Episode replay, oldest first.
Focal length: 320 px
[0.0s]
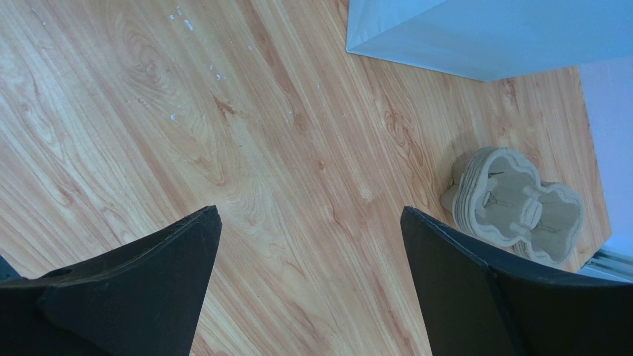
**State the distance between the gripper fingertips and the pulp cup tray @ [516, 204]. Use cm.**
33.8

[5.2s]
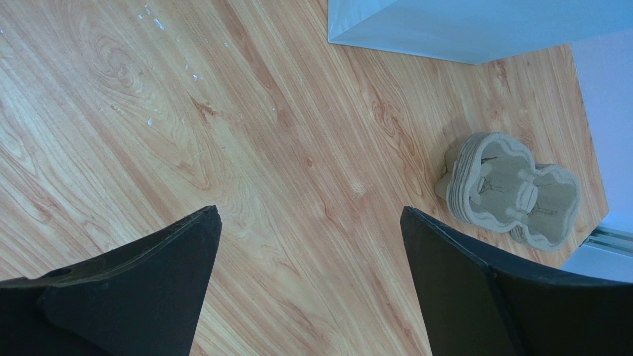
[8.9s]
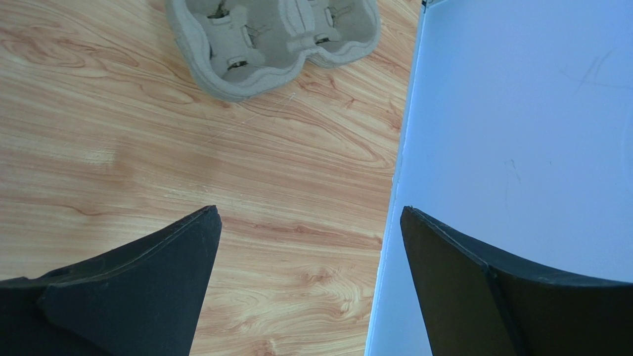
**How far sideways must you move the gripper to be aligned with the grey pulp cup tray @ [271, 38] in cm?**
left 3.7

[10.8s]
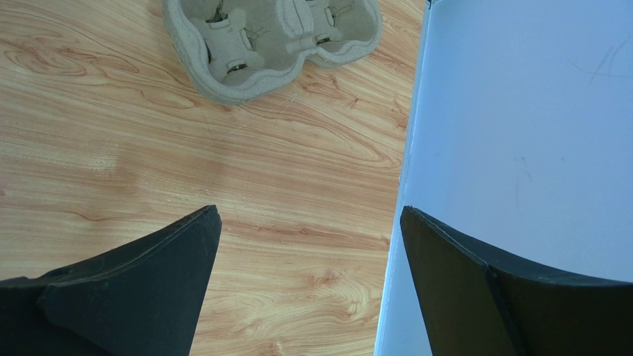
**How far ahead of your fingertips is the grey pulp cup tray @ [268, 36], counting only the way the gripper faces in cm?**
20.1

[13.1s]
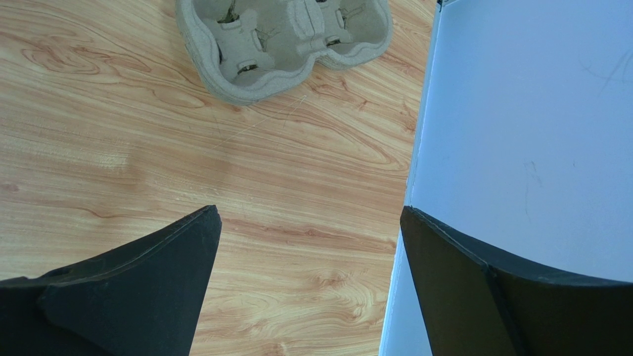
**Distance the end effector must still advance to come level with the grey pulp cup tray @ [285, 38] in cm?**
19.8

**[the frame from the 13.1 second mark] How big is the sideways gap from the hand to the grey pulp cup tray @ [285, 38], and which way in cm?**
left 2.4

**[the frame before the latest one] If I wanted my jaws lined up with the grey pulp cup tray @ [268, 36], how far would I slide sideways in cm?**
left 4.0

